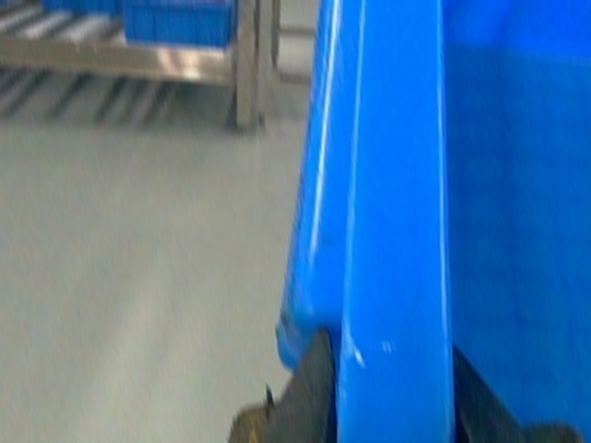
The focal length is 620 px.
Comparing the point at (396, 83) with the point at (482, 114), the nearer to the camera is the point at (396, 83).
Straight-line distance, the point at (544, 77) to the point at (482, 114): 0.04 m.
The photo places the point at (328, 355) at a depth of 0.08 m.
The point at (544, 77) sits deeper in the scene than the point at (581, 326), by 0.05 m.
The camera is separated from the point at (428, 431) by 0.08 m.
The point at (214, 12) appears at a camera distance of 1.82 m.
